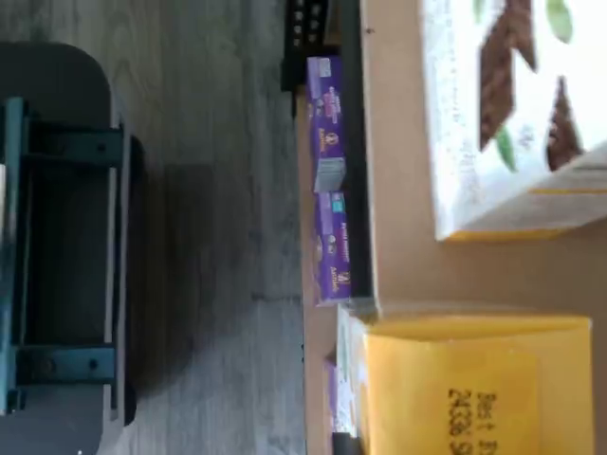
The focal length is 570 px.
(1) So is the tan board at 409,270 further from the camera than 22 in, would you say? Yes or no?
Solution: no
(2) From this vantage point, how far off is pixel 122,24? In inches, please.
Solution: The z-distance from the camera to pixel 122,24 is 41.4 in.
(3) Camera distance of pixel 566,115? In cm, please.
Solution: The estimated depth of pixel 566,115 from the camera is 14.4 cm.
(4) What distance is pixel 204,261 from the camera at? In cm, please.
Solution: From the viewpoint of this photo, pixel 204,261 is 98.1 cm away.
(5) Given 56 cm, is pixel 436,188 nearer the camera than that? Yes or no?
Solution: yes
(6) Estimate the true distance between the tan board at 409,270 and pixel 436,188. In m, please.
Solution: Straight-line distance, the tan board at 409,270 to pixel 436,188: 0.040 m.
